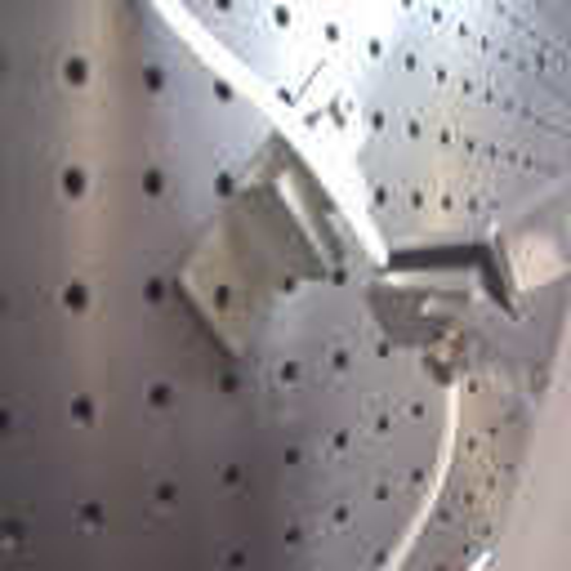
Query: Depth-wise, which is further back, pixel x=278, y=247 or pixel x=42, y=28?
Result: pixel x=278, y=247
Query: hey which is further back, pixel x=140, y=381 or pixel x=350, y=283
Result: pixel x=350, y=283
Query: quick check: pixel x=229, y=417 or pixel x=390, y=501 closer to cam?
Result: pixel x=229, y=417
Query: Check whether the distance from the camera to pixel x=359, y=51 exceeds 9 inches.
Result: no
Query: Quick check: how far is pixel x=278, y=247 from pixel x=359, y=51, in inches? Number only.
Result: 3.2
